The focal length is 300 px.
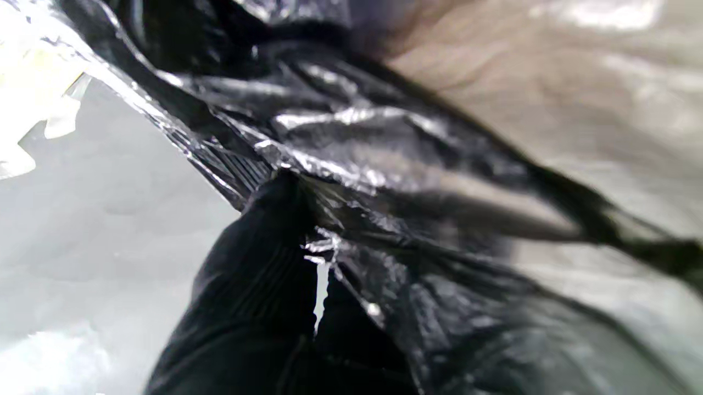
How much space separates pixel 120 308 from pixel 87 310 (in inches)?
2.59

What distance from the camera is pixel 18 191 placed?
0.647m

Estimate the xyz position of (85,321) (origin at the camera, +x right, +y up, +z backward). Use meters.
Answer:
(-0.430, -0.185, -0.491)

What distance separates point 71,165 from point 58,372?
0.417 m

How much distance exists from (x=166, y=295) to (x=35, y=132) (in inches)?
23.71

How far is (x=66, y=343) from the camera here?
0.483m

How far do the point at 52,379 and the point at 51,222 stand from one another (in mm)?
302

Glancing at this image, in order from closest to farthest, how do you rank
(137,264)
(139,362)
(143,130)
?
(139,362) → (137,264) → (143,130)

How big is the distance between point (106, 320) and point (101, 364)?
0.212ft

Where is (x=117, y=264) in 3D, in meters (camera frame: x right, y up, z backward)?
(-0.399, -0.095, -0.522)

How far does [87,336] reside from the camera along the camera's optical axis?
0.481 m

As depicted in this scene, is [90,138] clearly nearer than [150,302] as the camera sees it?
No

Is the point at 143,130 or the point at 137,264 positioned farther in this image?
the point at 143,130

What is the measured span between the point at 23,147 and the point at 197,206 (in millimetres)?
540

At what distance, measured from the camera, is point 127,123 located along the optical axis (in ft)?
2.173

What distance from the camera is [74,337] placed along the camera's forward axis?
0.485 m

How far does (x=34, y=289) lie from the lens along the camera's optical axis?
1.759ft

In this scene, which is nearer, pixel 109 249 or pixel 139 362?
pixel 139 362

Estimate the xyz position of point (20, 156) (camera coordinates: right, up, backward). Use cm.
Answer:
(-75.9, 12.6, -68.6)

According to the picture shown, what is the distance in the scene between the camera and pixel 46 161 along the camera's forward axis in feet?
2.180

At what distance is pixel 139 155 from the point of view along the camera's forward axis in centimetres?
61.6

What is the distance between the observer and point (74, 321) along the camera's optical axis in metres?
0.495

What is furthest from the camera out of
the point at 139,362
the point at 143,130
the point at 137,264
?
the point at 143,130
